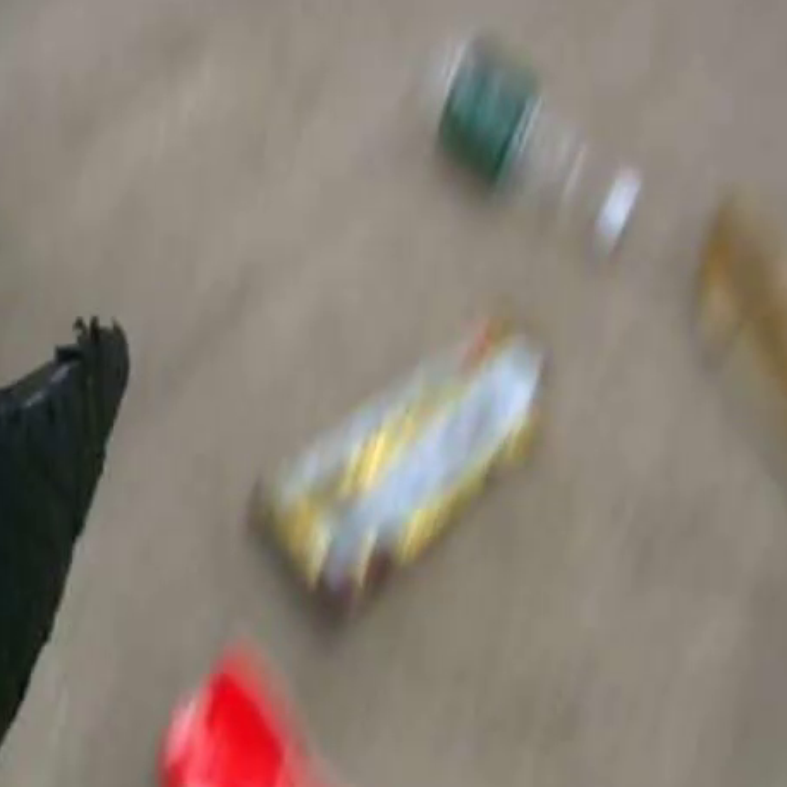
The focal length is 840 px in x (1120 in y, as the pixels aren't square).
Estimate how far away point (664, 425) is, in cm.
50.6
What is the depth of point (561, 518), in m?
0.46
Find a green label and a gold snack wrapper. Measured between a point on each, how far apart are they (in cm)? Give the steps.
Green label: pixel (497, 88), depth ≈ 61.0 cm
Gold snack wrapper: pixel (353, 509), depth ≈ 43.3 cm
Gap in the image plane ≈ 22.7 cm
Depth gap = 61.0 − 43.3 = 17.7 cm
Total distance = √(gap in the image plane² + depth gap²) = √(22.7² + 17.7²) = 28.8 cm
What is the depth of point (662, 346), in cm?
53.7
